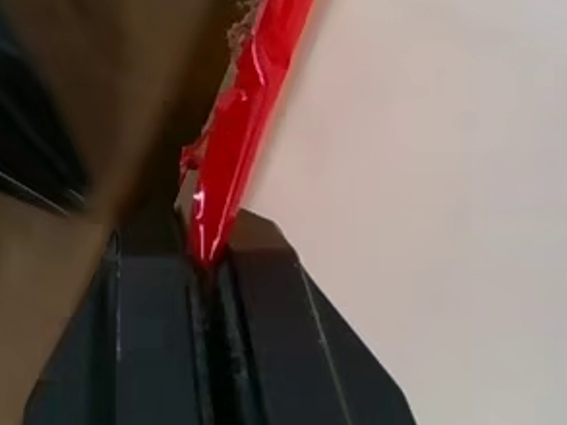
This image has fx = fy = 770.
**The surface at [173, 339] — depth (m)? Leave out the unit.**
0.065

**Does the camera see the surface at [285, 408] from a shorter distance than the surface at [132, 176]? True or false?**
true

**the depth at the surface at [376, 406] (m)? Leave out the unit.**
0.065

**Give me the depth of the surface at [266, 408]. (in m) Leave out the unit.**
0.062

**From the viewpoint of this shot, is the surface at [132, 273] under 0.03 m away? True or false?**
false

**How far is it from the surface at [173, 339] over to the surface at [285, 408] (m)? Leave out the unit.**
0.011

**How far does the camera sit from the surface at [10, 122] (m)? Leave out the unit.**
0.119

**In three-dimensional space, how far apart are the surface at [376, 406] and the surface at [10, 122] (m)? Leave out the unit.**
0.080

